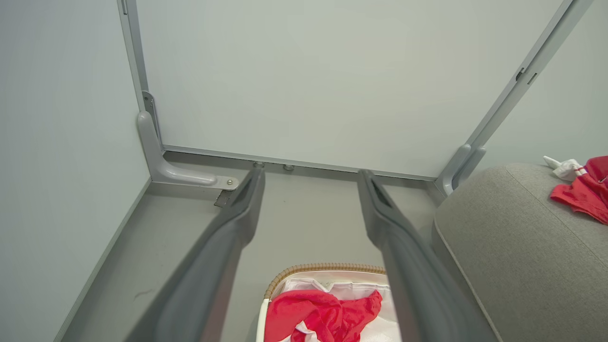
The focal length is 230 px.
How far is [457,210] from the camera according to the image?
542 millimetres

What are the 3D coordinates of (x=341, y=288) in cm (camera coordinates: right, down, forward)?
(6.9, 23.9, 43.1)

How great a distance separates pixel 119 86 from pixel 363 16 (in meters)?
0.504

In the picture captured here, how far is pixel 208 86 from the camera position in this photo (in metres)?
0.564

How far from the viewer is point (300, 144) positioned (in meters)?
0.701

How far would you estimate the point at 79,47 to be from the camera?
0.943 feet

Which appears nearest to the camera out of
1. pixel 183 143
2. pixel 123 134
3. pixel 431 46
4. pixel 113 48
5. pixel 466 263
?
pixel 113 48

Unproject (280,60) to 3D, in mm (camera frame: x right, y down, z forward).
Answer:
(-59, -241, 544)

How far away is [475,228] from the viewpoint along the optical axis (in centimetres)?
48.7

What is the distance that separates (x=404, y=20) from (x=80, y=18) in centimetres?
58.6

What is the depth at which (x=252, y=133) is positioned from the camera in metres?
0.661

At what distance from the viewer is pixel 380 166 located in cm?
79.2

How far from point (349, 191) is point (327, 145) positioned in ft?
0.644

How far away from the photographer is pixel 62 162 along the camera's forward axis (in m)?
0.287

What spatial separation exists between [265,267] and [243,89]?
438 millimetres

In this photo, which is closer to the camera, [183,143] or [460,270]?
[460,270]

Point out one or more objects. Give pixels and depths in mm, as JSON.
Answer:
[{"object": "shorts", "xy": [323, 313], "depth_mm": 401}]

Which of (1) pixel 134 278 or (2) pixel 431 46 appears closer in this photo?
(1) pixel 134 278
